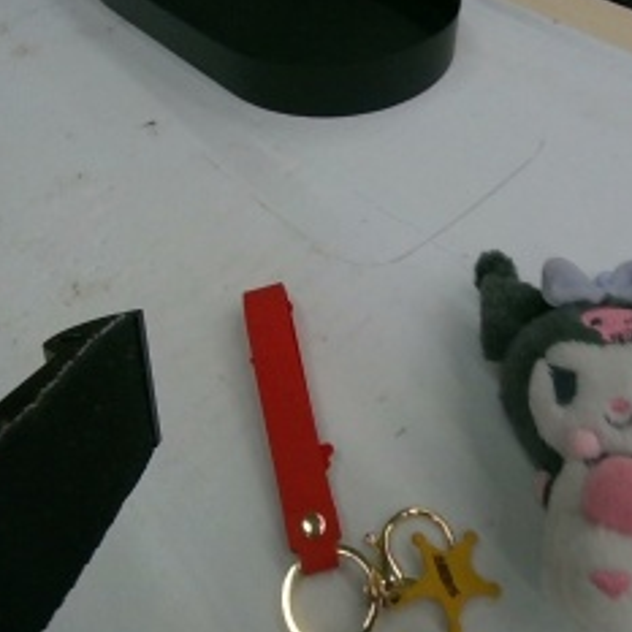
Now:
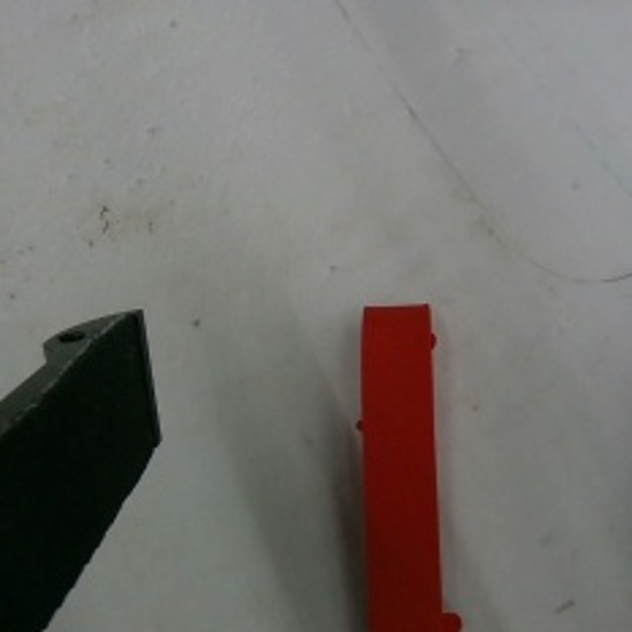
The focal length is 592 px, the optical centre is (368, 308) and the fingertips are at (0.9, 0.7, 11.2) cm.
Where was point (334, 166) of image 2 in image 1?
[220, 238]
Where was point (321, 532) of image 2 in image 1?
[235, 426]
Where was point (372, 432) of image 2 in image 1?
[260, 363]
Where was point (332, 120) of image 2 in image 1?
[215, 216]
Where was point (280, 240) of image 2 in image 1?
[191, 279]
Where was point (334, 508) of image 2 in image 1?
[242, 411]
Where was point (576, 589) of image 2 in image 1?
[405, 421]
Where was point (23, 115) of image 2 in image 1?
[17, 247]
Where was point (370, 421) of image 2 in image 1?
[258, 357]
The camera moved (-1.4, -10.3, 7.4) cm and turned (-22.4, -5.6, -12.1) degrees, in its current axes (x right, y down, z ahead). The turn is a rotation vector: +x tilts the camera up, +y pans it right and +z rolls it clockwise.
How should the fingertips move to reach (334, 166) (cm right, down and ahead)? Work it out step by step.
In image 1: (220, 238)
Lens distortion: small
Without the rotation = (220, 238) rotated by (22.4, 5.6, 12.1) degrees = (310, -45)
Disparity in y = -45 - 166 = -211 px
Pixels from centre = -45 - 308 = -353 px
Depth = (focal length × move down - pixels from centre × move ahead) / disparity = (592 × (-10.3) - (-353) × 7.4) / (-211) = (-6097.6 - (-2612.2)) / (-211) = -3485.4 / (-211) = 16.5 cm
Right of the camera = (x - centre x) × depth / focal length = (334 - 368) × 16.5 / 592 = -0.9 cm
Down from the camera = (y - centre y) × depth / focal length = (166 - 308) × 16.5 / 592 = -4.0 cm
From the fingertips = (right, down, depth) - fingertips = (-0.9, -4.0, 16.5) - (0.9, 0.7, 11.2) = (-1.8, -4.7, 5.3) cm
If I closed now, would that point be between the fingertips? no
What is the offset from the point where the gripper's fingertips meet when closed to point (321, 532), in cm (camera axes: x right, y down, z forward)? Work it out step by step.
In image 1: (235, 426)
Lens distortion: small
Without the rotation = (235, 426) rotated by (22.4, 5.6, 12.1) degrees = (297, 169)
Disparity in y = 169 - 532 = -363 px
Pixels from centre = 169 - 308 = -139 px
Depth = (focal length × move down - pixels from centre × move ahead) / disparity = (592 × (-10.3) - (-139) × 7.4) / (-363) = (-6097.6 - (-1028.6)) / (-363) = -5069 / (-363) = 14.0 cm
Right of the camera = (x - centre x) × depth / focal length = (321 - 368) × 14.0 / 592 = -1.1 cm
Down from the camera = (y - centre y) × depth / focal length = (532 - 308) × 14.0 / 592 = 5.3 cm
From the fingertips = (right, down, depth) - fingertips = (-1.1, 5.3, 14.0) - (0.9, 0.7, 11.2) = (-2.0, 4.6, 2.8) cm
If I closed now, would that point be between the fingertips? no
